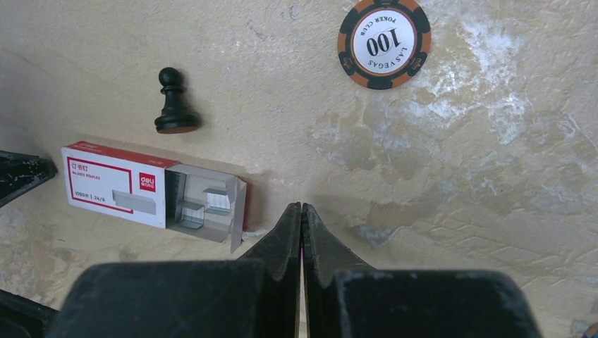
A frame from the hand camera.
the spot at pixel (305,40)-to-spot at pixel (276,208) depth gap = 2.7 cm.
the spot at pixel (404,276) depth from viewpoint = 3.3 cm.
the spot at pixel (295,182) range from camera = 16.3 cm.
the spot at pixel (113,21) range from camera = 16.1 cm.
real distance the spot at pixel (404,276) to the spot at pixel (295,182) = 13.1 cm.
